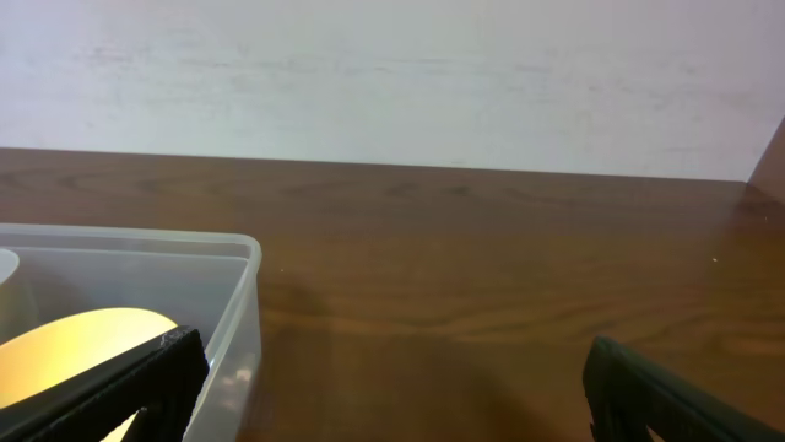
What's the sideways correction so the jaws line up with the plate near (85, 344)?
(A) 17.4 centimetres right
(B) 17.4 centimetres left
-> (B)
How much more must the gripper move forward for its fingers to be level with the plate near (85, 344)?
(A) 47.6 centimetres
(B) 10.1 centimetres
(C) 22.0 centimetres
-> (B)
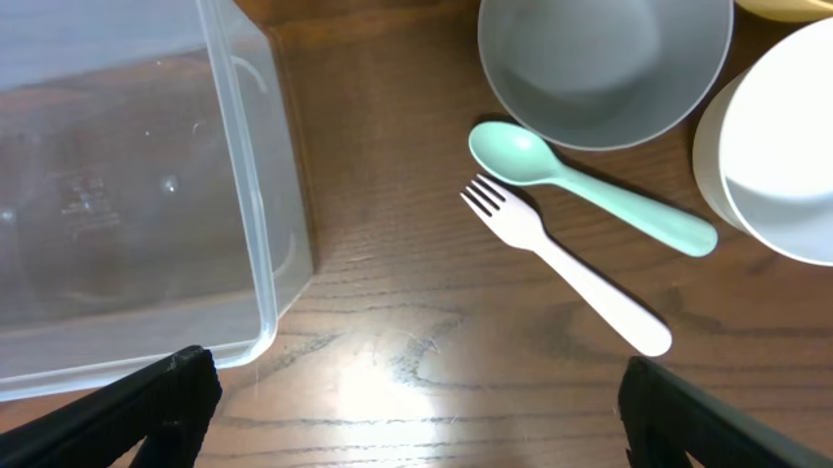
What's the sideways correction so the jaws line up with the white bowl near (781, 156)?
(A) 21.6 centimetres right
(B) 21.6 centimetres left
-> (A)
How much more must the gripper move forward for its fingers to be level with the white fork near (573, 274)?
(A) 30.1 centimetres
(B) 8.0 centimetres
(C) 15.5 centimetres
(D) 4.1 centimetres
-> (C)
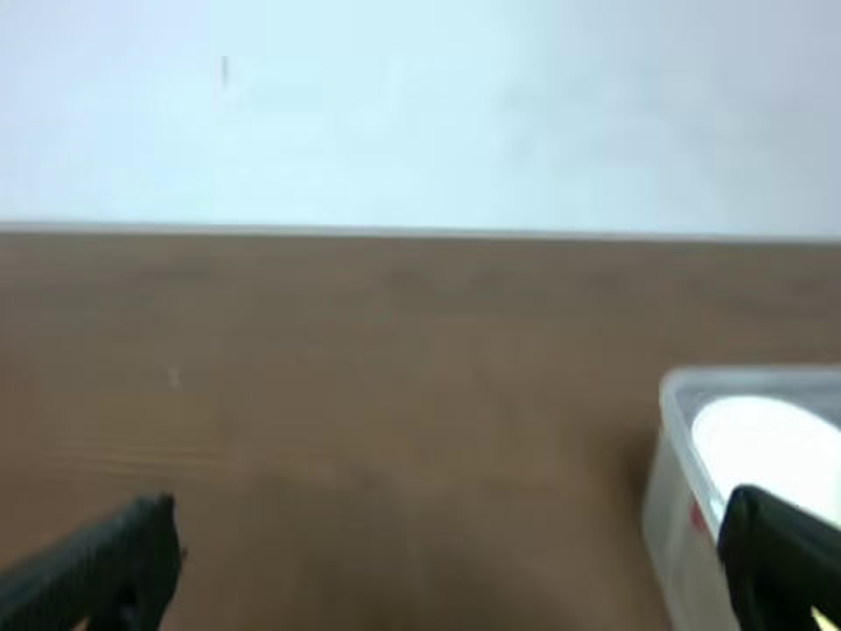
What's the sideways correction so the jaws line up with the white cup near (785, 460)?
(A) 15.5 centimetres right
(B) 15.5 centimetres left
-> (A)
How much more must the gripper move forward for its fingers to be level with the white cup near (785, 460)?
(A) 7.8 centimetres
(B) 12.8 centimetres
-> (B)
